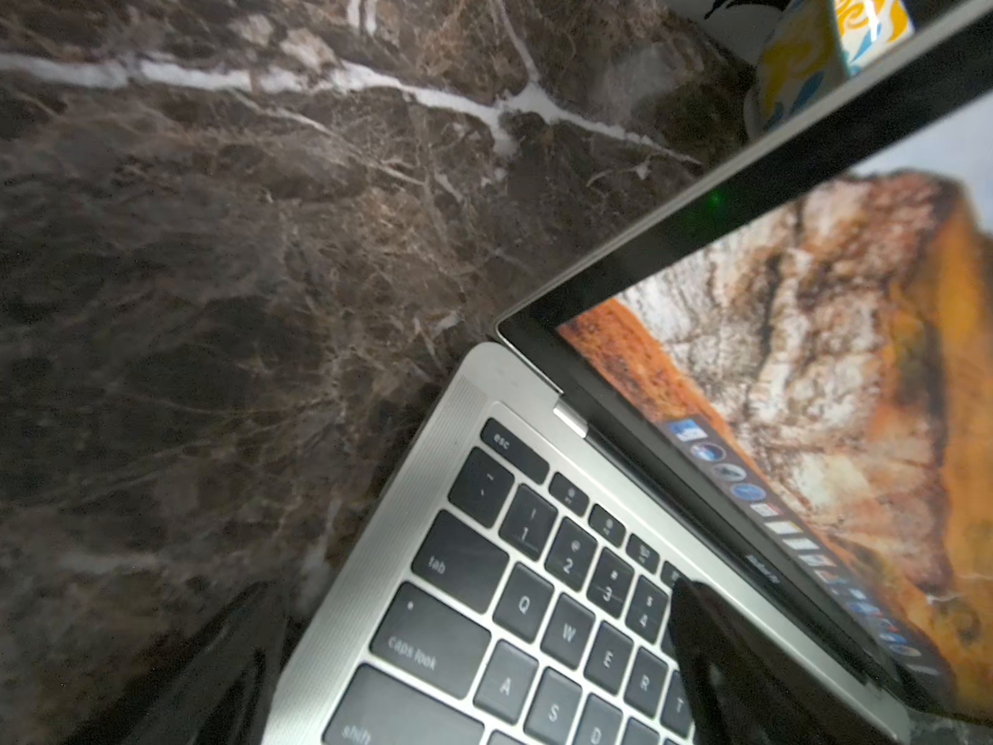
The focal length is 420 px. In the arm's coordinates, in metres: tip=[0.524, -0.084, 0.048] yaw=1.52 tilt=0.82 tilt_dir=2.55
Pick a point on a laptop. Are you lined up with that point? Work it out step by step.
Laptop: at (776, 410)
Going straight down, the gripper lands at: (442, 576)
Gap right in the image ≈ 0.069 m
Gap up in the image ≈ 0.041 m
Image right, in the arm's axes = (cos(yaw), sin(yaw)) = (cos(1.52), sin(1.52)) = (0.051, 0.999)
Image up, in the arm's axes = (-sin(yaw), cos(yaw)) = (-0.999, 0.051)
Move = gap right × image right + gap up × image up = 0.069 × (0.051, 0.999) + 0.041 × (-0.999, 0.051) = (-0.037, 0.071) m
Goal = tip + move = (0.524, -0.084) + (-0.037, 0.071) = (0.487, -0.013) m
Distance to move = √((-0.037)² + 0.071²) = 0.080 m
Lined up (within 0.02 m)? 0.080 ≥ 0.02, so no
